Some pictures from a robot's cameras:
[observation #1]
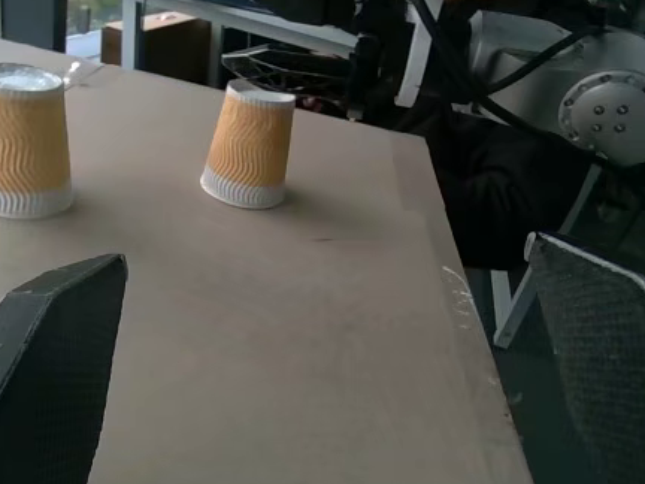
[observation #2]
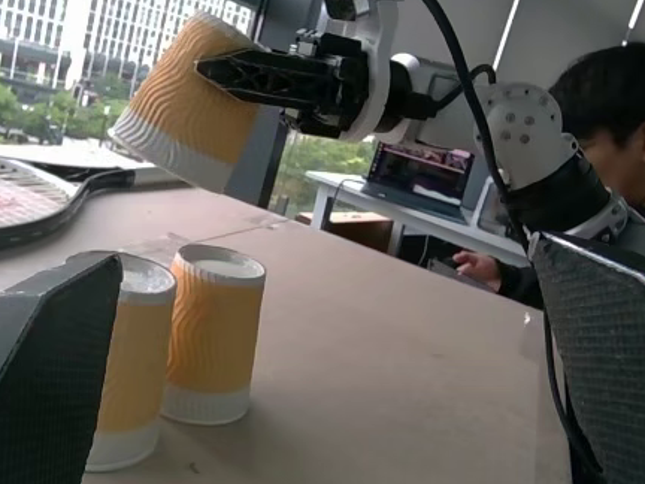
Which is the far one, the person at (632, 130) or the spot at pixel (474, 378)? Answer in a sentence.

Between the person at (632, 130) and the spot at pixel (474, 378), the one lying at greater depth is the person at (632, 130).

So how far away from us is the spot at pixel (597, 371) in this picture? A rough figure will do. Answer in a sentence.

The spot at pixel (597, 371) is at a depth of 9 centimeters.

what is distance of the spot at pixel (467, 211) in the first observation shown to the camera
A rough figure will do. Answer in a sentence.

From the look of it, the spot at pixel (467, 211) in the first observation shown is 84 centimeters from the camera.

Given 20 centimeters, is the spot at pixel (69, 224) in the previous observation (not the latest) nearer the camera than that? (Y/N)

N

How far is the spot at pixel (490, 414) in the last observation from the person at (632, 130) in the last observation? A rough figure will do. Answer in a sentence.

The vector from the spot at pixel (490, 414) in the last observation to the person at (632, 130) in the last observation has a length of 68 centimeters.

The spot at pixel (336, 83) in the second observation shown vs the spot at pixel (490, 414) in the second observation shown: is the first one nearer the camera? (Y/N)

Y

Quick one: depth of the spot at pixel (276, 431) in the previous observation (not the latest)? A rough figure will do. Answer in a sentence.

Along the camera's viewing axis, the spot at pixel (276, 431) in the previous observation (not the latest) is 28 centimeters out.

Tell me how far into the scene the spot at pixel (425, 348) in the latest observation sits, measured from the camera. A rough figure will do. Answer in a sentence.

The spot at pixel (425, 348) in the latest observation is at a depth of 52 centimeters.

